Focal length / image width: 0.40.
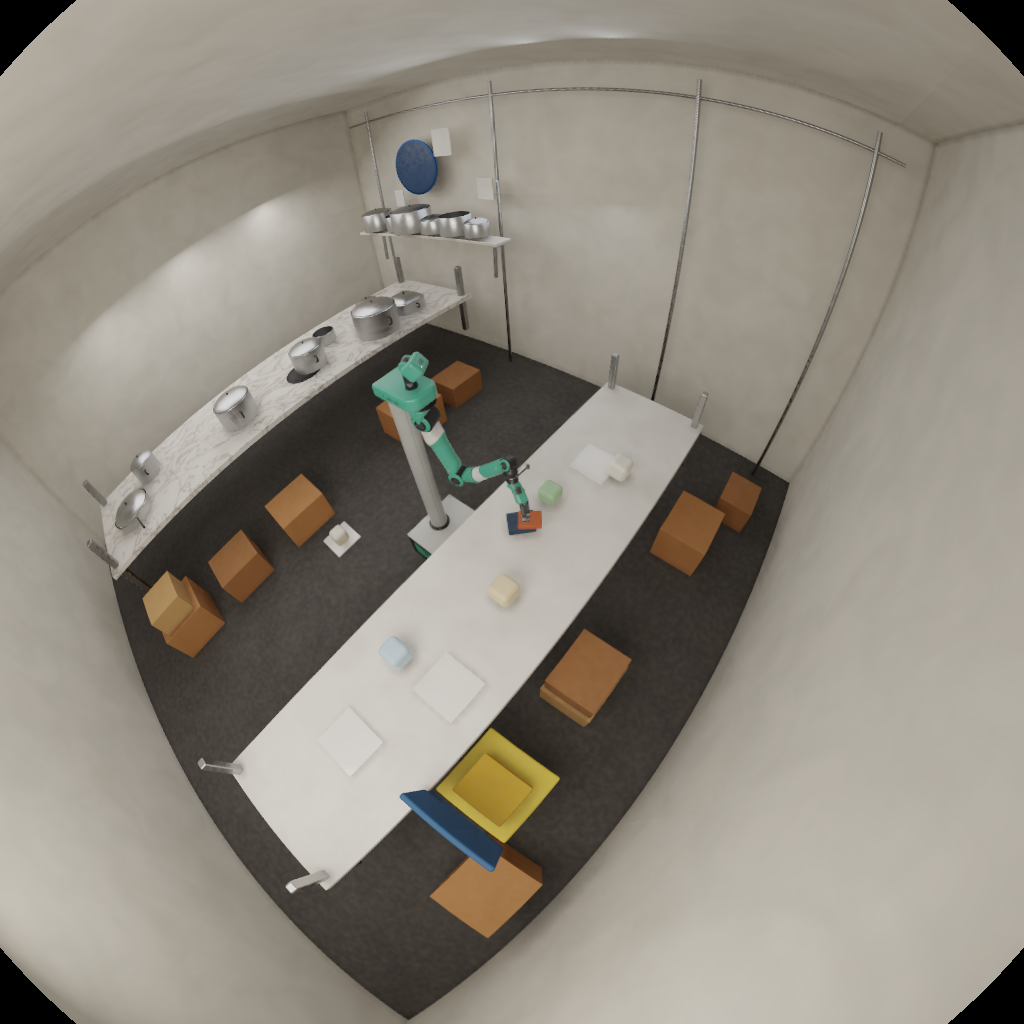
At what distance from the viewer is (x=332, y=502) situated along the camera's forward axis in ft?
11.534

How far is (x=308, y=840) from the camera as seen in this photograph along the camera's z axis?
131.9cm

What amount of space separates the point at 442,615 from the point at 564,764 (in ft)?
4.149

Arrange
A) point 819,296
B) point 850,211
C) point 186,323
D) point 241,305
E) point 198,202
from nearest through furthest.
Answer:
point 850,211 < point 819,296 < point 198,202 < point 186,323 < point 241,305

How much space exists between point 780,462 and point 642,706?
8.646 ft

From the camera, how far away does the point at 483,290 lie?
428.5 centimetres

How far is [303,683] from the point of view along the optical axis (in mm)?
2539

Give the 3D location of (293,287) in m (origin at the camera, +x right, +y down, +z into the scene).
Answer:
(-2.862, -2.941, 4.208)

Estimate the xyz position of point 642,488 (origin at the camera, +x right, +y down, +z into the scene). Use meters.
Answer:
(0.811, -0.146, 2.429)

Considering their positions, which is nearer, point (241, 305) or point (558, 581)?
point (558, 581)

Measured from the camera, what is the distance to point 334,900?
5.238ft

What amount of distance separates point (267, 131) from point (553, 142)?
133.89 inches

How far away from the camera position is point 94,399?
2.675 m

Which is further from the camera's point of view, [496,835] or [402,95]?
[402,95]

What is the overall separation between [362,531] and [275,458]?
1.665 metres

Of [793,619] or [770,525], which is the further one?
[770,525]

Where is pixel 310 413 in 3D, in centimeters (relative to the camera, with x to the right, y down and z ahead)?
(-241.1, -117.8, 434.4)

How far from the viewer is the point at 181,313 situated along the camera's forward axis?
3163mm

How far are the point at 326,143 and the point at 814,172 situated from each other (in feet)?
17.209

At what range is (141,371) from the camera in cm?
307.2

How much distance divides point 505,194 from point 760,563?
4.124m

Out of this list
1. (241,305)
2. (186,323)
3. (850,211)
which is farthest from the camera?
(241,305)

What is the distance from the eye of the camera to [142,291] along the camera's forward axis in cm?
261.0
